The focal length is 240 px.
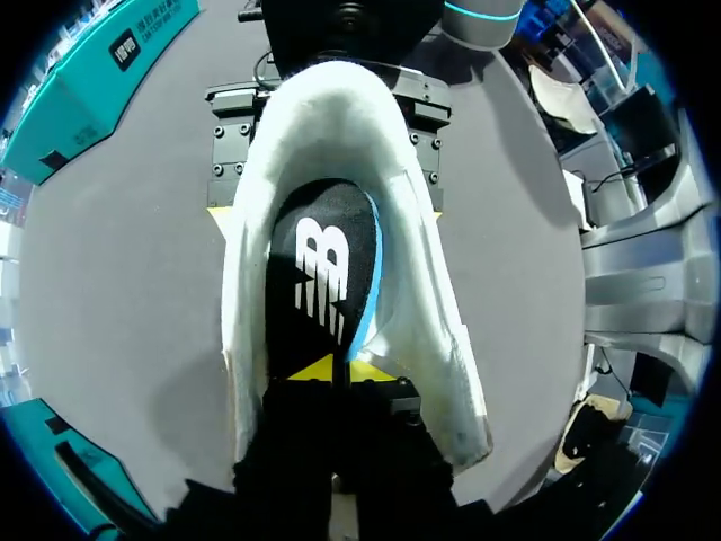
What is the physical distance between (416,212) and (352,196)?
1.31 inches

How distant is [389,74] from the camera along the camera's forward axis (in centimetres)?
8.8

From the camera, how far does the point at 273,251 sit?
9.8 cm

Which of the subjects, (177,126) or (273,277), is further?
(177,126)

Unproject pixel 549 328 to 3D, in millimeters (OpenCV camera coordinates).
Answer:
(215, 64, 189)

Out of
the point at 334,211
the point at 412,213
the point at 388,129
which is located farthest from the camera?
the point at 334,211

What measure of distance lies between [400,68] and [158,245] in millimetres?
206

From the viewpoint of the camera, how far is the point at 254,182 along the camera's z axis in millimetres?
67

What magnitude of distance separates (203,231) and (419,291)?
0.15m

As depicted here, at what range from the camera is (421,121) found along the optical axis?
0.10 meters

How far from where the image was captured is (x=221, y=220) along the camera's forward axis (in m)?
0.10

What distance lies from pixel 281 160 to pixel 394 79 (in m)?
0.08

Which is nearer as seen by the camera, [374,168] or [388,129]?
[388,129]

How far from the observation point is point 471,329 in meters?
0.17

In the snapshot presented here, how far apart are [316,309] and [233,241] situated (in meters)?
0.05

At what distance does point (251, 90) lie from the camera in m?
0.09

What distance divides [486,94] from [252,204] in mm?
330

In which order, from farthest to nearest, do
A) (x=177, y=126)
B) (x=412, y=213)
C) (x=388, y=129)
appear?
(x=177, y=126) → (x=412, y=213) → (x=388, y=129)

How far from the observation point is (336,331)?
0.341ft

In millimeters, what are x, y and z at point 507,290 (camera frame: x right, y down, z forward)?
(141, 19, 184)

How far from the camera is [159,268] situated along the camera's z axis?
143mm

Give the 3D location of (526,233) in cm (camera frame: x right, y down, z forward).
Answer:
(17.8, -3.7, 19.4)

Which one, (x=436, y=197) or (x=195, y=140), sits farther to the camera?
(x=195, y=140)
